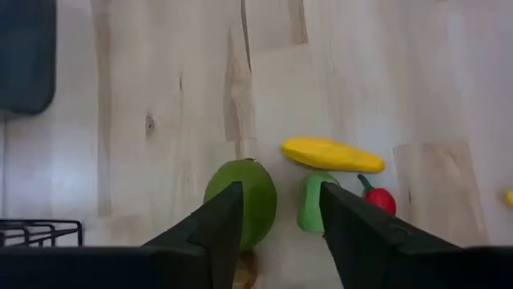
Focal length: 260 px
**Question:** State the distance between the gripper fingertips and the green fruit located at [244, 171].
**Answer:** 1.6 in.

